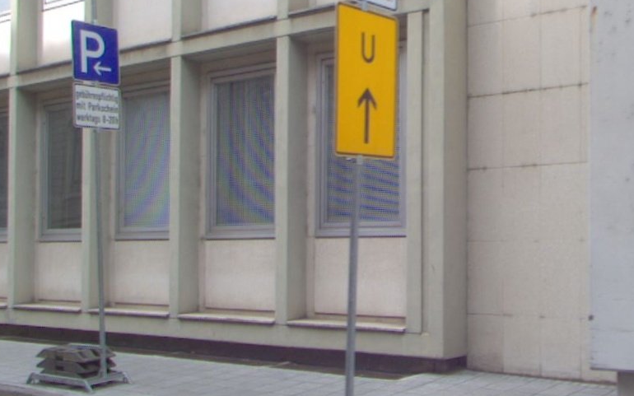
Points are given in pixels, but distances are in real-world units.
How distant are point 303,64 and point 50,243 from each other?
5828 millimetres

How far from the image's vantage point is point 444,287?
873 cm

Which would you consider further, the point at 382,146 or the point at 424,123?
the point at 424,123

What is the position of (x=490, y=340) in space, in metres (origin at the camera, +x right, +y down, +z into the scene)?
(1.96, 1.54, 8.89)

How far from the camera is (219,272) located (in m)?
11.3

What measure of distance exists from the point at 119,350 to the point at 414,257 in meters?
4.86

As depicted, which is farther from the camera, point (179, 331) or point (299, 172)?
point (179, 331)

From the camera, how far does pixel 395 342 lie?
9.07m

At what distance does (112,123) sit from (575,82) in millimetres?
4991

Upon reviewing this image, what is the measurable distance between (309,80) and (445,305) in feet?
11.4

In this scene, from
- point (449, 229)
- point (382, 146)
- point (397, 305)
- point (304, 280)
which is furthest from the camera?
point (304, 280)

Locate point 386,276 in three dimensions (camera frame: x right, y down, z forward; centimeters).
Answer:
(84, 89, 948)

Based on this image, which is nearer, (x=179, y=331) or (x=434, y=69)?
(x=434, y=69)

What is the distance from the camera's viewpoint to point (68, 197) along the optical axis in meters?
14.6

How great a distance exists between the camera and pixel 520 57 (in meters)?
8.85

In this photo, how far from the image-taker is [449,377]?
8636mm

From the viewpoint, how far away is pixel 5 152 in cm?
1602

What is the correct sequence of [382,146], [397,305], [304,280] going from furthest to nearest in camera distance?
[304,280]
[397,305]
[382,146]

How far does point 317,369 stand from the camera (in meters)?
9.60

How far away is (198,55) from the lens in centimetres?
1149

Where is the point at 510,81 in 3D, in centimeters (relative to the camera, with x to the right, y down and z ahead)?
(217, -125, 892)

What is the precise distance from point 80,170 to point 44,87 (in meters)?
1.54

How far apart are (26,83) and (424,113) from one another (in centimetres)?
770
